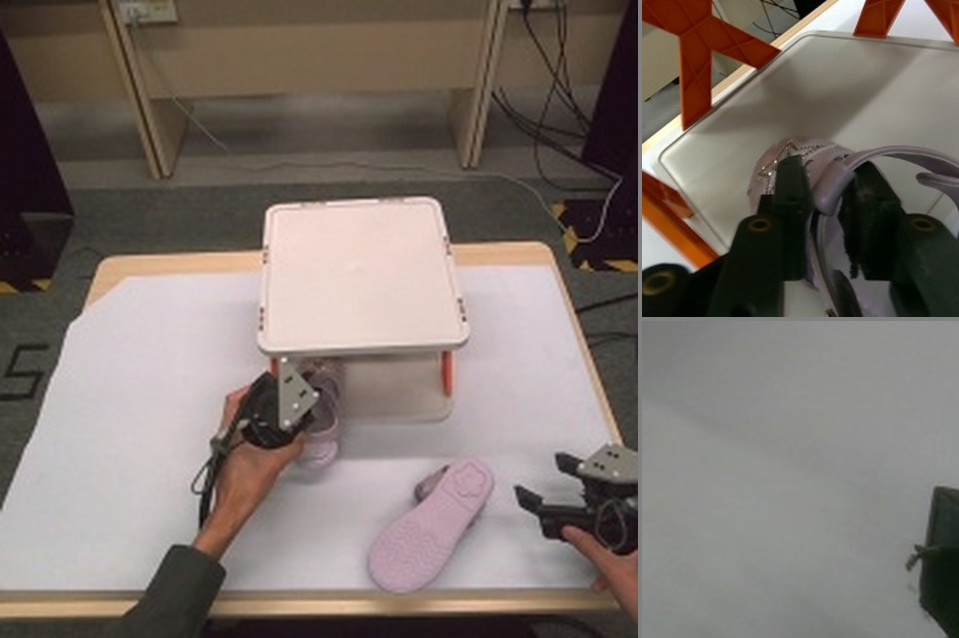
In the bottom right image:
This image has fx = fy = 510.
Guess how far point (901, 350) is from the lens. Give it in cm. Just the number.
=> 20.3
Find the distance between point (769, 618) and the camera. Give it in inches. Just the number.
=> 5.2
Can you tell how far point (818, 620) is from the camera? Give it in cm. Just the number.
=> 13.4
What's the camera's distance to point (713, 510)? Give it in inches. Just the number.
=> 5.9
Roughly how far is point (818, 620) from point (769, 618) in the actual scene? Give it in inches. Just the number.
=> 0.5
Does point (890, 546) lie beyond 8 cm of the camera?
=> Yep.
